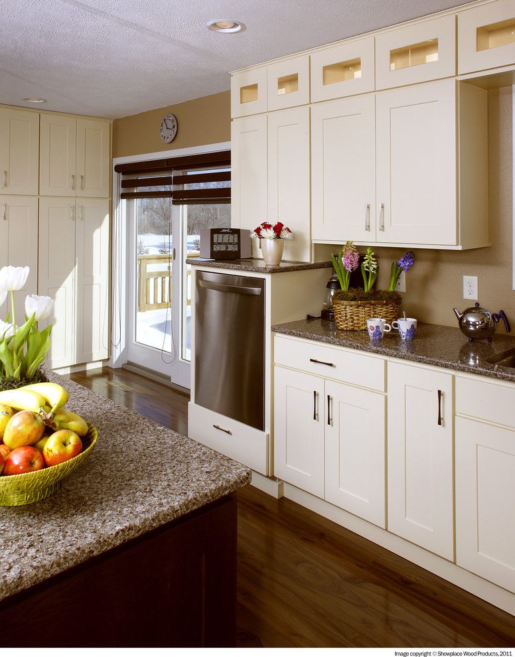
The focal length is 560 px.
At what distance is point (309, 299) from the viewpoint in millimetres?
3230

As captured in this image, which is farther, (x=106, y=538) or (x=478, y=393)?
(x=478, y=393)

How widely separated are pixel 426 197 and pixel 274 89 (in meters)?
1.24

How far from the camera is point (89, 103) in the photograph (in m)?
4.59

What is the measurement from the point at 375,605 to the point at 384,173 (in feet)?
6.41

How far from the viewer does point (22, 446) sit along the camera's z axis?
3.86 ft

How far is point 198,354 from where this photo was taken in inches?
139

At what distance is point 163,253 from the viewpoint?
5066 millimetres

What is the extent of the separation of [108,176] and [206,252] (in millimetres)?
2428

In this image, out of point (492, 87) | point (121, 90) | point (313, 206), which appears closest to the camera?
point (492, 87)

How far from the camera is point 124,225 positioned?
5.41m

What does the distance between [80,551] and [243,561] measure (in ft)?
5.22

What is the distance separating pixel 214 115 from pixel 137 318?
85.0 inches

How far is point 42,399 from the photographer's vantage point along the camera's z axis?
131cm

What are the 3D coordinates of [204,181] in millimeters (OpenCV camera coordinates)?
(-418, -1149, 4383)

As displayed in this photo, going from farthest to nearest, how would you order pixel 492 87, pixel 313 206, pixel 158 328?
1. pixel 158 328
2. pixel 313 206
3. pixel 492 87

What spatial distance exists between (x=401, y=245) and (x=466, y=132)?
1.91 feet

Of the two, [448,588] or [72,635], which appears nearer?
[72,635]

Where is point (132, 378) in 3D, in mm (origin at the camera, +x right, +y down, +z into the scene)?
(-1182, 473, 5297)

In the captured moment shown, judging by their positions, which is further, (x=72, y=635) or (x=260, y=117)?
(x=260, y=117)

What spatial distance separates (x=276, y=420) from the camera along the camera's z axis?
10.0 feet

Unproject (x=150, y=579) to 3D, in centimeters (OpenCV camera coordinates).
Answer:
(-23, 54, 120)

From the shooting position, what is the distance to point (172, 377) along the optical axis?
5074 mm
